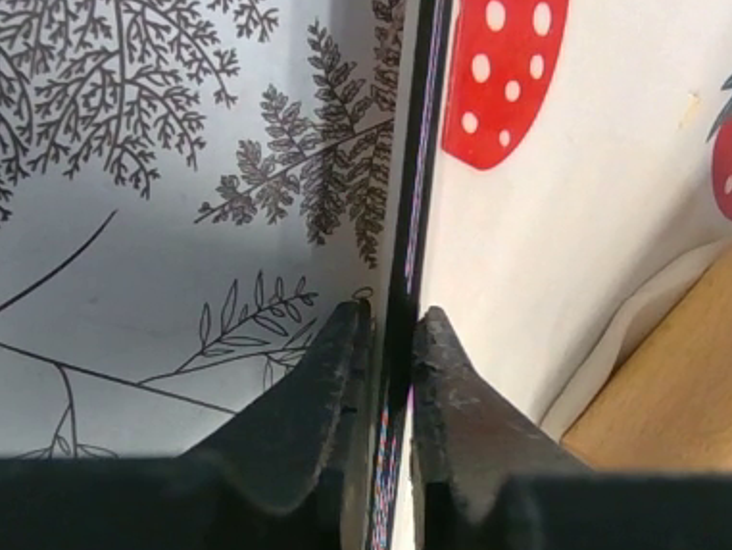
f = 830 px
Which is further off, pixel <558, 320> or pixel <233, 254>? Pixel <558, 320>, by depth.
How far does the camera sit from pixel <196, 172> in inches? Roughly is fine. The depth is 5 inches.
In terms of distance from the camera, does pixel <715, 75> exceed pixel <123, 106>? yes
